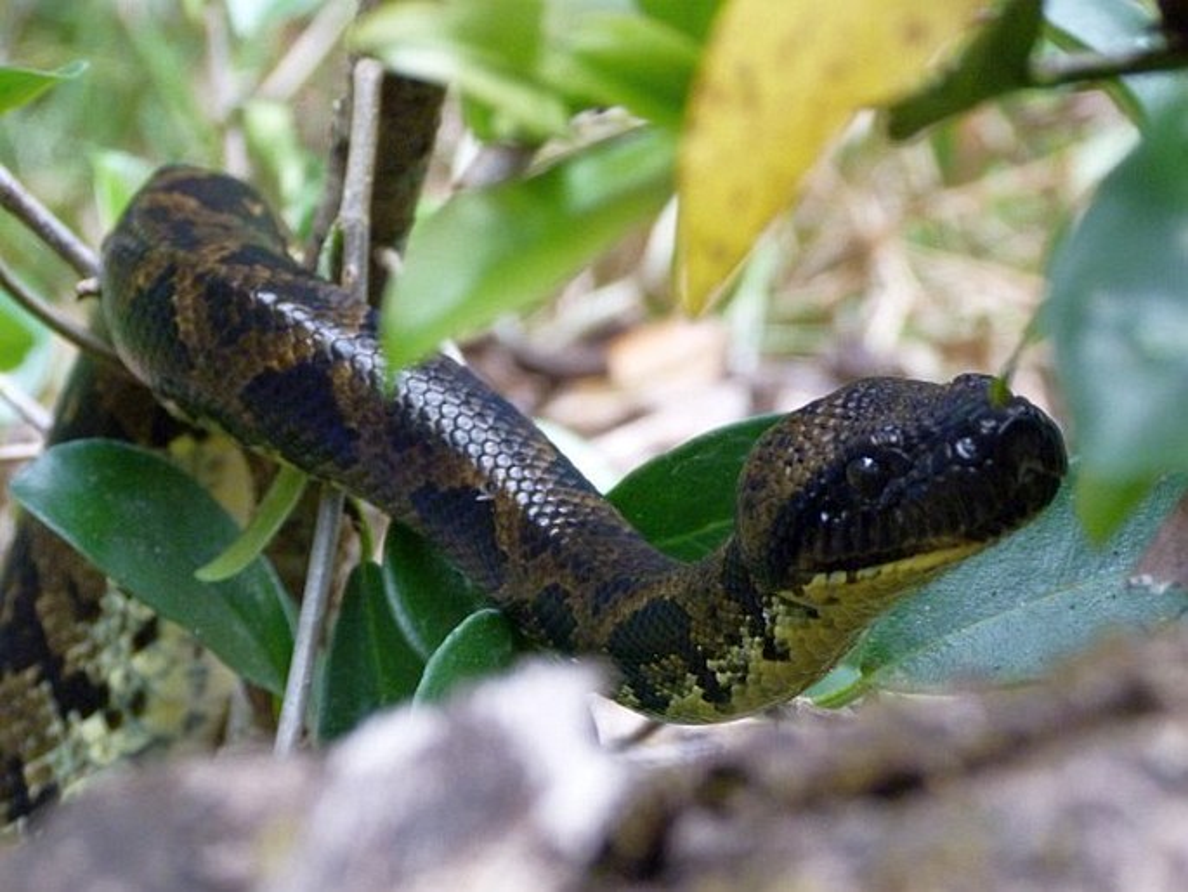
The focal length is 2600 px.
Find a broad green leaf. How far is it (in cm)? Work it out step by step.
Pixel: (522, 240)
Edge pixels: (384, 327), (672, 146)
Apparent span = √((672 - 384)² + (327 - 146)²) = 340 px
Physical span ≈ 5.4 cm
Distance from the camera = focal length × physical span / apparent span = 2600 × 5.4 / 340 = 41.3 cm
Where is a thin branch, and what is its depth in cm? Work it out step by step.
Pixel: (332, 497)
Edge pixels: (290, 752), (373, 65)
Apparent span = √((373 - 290)² + (752 - 65)²) = 692 px
Physical span ≈ 17.6 cm
Distance from the camera = focal length × physical span / apparent span = 2600 × 17.6 / 692 = 66.1 cm
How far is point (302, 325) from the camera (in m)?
0.682
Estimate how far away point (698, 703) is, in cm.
65.7
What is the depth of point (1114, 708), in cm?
40.4
